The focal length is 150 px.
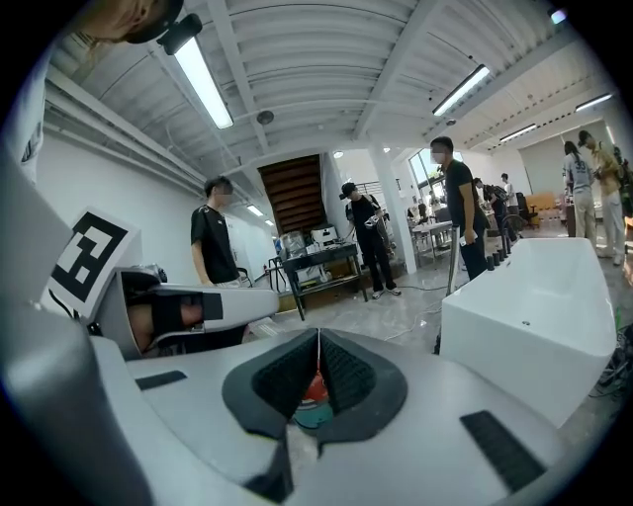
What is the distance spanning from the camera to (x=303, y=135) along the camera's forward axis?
7.047 ft

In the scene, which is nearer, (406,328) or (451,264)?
(451,264)

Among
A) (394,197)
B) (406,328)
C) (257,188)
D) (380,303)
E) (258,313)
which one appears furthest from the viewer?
(257,188)

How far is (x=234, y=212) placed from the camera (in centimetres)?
399.4

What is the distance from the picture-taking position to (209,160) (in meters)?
1.947

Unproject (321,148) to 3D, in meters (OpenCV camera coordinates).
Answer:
(0.053, -1.909, 2.346)

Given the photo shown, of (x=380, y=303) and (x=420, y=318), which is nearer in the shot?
(x=420, y=318)

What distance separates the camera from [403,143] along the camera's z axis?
2471 mm

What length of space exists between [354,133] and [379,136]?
552 mm

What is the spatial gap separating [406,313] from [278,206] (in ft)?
11.270

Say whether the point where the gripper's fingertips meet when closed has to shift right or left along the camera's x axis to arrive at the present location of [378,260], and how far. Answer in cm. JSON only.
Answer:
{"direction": "right", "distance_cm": 82.4}

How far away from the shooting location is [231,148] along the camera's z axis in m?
1.940

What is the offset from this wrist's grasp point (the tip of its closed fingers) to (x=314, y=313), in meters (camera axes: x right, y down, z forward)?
(-0.065, 0.795, 1.967)

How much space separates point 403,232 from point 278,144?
8.768 ft

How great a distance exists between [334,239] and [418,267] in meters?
1.844

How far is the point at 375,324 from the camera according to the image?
4.699 ft

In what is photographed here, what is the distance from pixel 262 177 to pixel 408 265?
3.371 m

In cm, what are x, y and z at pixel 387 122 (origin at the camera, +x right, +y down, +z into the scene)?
(125.3, -245.1, 206.2)

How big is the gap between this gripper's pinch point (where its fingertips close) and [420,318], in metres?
1.637

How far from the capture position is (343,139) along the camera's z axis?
2.312 m

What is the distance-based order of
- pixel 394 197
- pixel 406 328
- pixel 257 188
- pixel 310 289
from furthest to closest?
pixel 257 188 > pixel 394 197 > pixel 310 289 > pixel 406 328

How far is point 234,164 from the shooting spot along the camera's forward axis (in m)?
2.205

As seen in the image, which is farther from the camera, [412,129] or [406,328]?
[412,129]

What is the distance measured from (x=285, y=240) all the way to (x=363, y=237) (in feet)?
6.433

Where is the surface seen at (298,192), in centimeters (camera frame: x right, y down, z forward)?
(-49.0, -148.7, 335.3)

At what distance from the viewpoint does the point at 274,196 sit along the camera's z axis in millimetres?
3305

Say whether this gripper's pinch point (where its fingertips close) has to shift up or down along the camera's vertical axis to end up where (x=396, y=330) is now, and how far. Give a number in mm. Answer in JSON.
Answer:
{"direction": "down", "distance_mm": 658}
